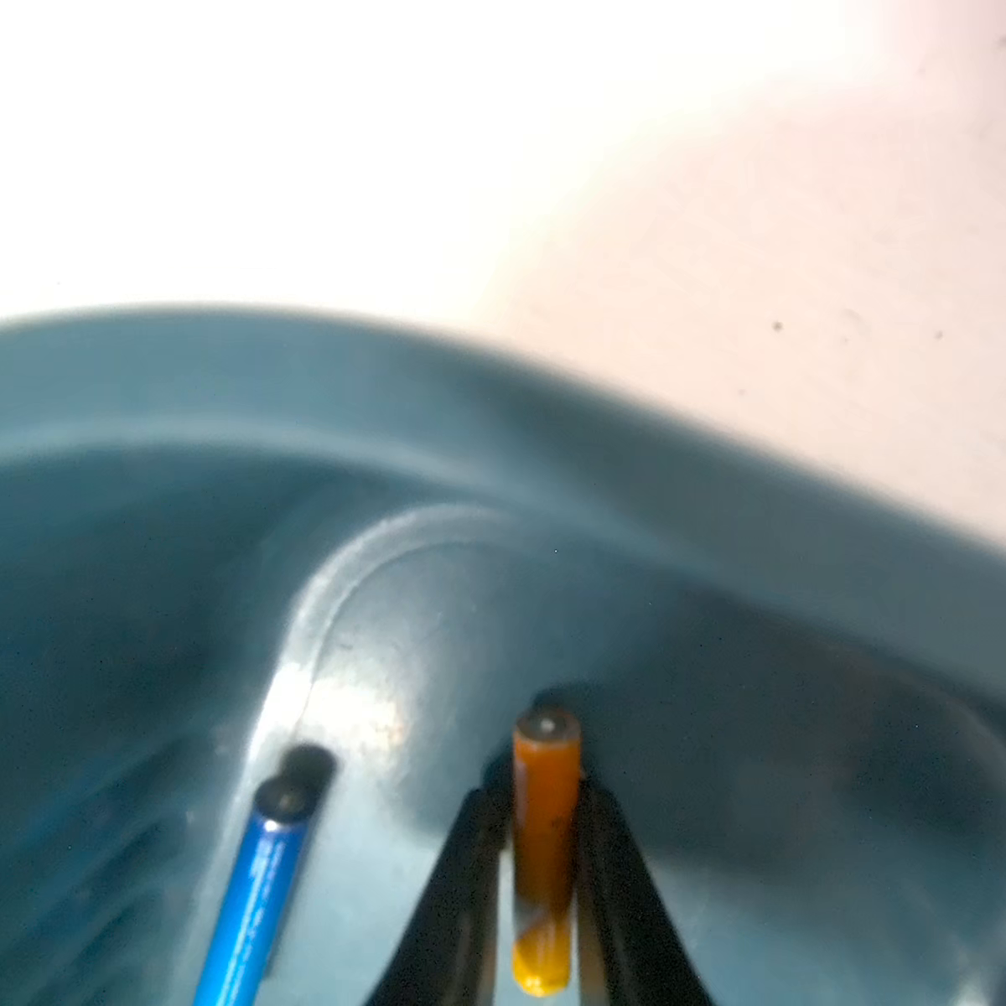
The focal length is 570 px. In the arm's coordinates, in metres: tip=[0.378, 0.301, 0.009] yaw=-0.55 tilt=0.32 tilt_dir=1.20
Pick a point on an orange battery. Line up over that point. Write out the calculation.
Orange battery: pixel (545, 862)
Spot straight below the gripper: (526, 824)
Error right in the picture ≈ 0.003 m
Error up in the picture ≈ 0.001 m
Picture right, in the arm's axes = (cos(yaw), sin(yaw)) = (cos(-0.55), sin(-0.55)) = (0.853, -0.523)
Picture up, in the arm's axes = (-sin(yaw), cos(yaw)) = (0.523, 0.853)
Move = error right × picture right + error up × picture up = 0.003 × (0.853, -0.523) + 0.001 × (0.523, 0.853) = (0.003, -0.001) m
New position = tip + move = (0.378, 0.301) + (0.003, -0.001) = (0.381, 0.300) m
Length of the move = √(0.003² + (-0.001)²) = 0.003 m
Lined up before moving (within 0.02 m)? 0.003 < 0.02, so yes
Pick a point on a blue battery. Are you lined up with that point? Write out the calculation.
Blue battery: pixel (257, 889)
Spot straight below the gripper: (526, 824)
Error right in the picture ≈ -0.043 m
Error up in the picture ≈ -0.008 m
Picture right, in the arm's axes = (cos(yaw), sin(yaw)) = (cos(-0.55), sin(-0.55)) = (0.853, -0.523)
Picture up, in the arm's axes = (-sin(yaw), cos(yaw)) = (0.523, 0.853)
Move = error right × picture right + error up × picture up = -0.043 × (0.853, -0.523) + (-0.008) × (0.523, 0.853) = (-0.041, 0.016) m
New position = tip + move = (0.378, 0.301) + (-0.041, 0.016) = (0.337, 0.317) m
Length of the move = √((-0.041)² + 0.016²) = 0.044 m
Lined up (within 0.02 m)? 0.044 ≥ 0.02, so no
